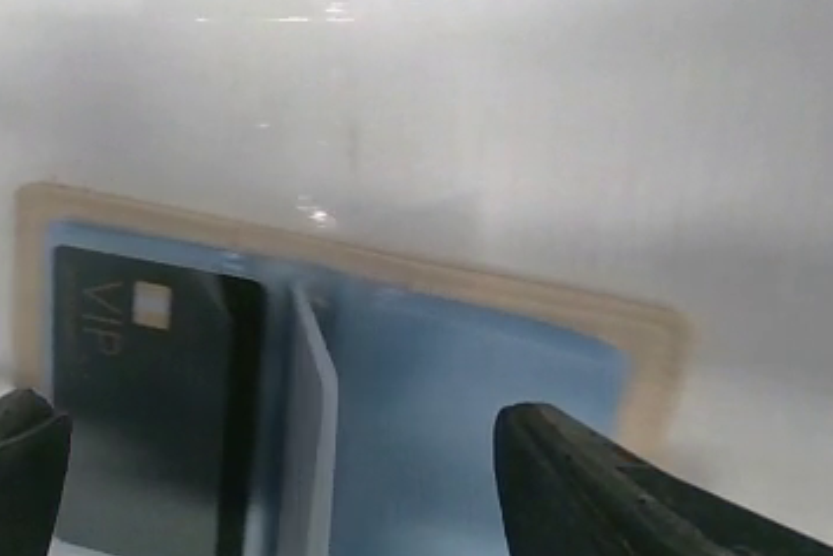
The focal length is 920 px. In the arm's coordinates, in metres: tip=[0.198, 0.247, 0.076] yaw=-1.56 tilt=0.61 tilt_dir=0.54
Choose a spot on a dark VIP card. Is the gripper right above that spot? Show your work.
Dark VIP card: pixel (153, 341)
Where the gripper would land: (377, 293)
Offset right in the picture ≈ -0.054 m
Offset up in the picture ≈ -0.017 m
Picture right, in the arm's axes = (cos(yaw), sin(yaw)) = (cos(-1.56), sin(-1.56)) = (0.011, -1.000)
Picture up, in the arm's axes = (-sin(yaw), cos(yaw)) = (1.000, 0.011)
Move = offset right × picture right + offset up × picture up = -0.054 × (0.011, -1.000) + (-0.017) × (1.000, 0.011) = (-0.018, 0.054) m
Target = tip + move = (0.198, 0.247) + (-0.018, 0.054) = (0.180, 0.301) m
Distance to move = √((-0.018)² + 0.054²) = 0.057 m
Lined up (within 0.02 m)? 0.057 ≥ 0.02, so no
